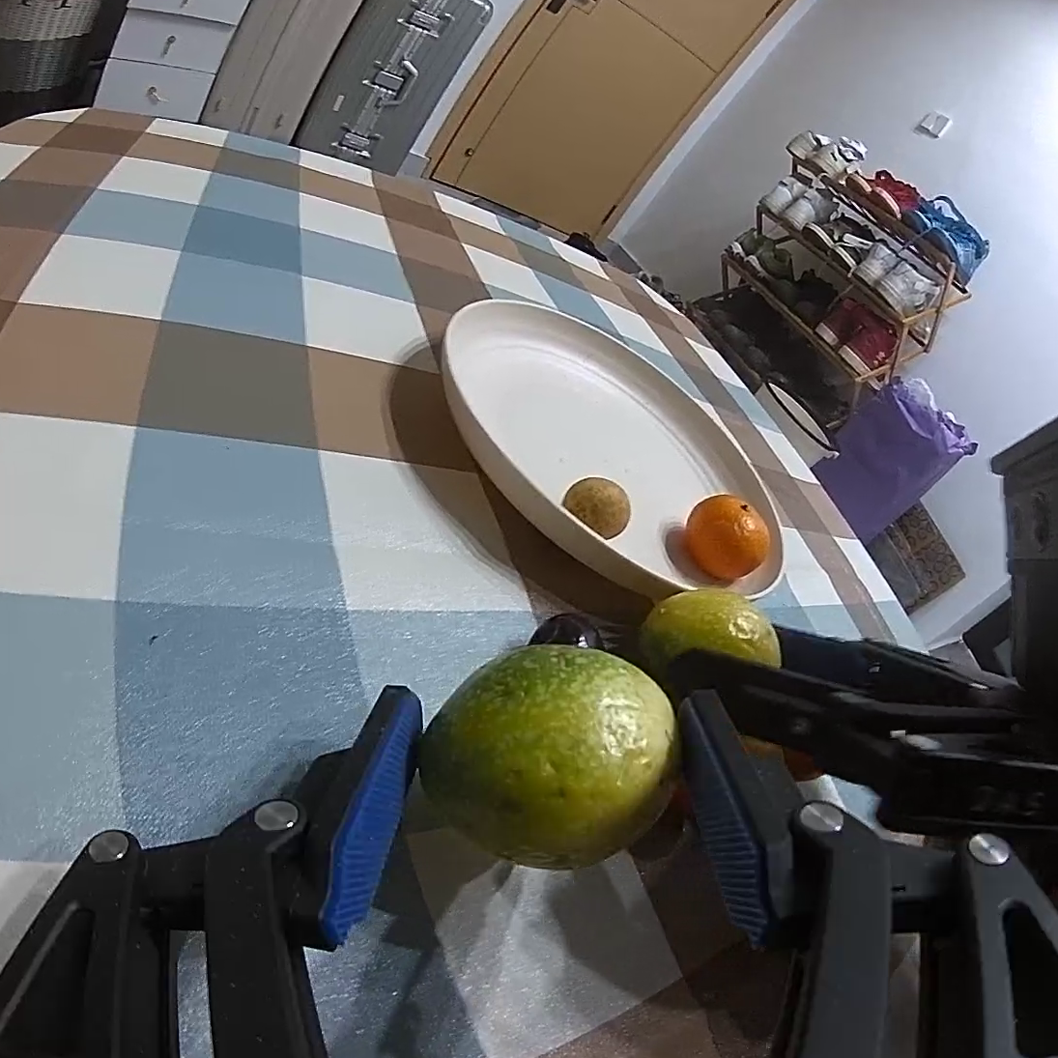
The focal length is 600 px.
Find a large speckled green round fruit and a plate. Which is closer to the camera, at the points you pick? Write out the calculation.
Large speckled green round fruit: at (552, 758), depth ≈ 9.7 cm
Plate: at (552, 401), depth ≈ 29.7 cm
Depths: 9.7 < 29.7
Answer: large speckled green round fruit
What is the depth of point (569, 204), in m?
2.39
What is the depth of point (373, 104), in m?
1.30
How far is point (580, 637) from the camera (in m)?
0.17
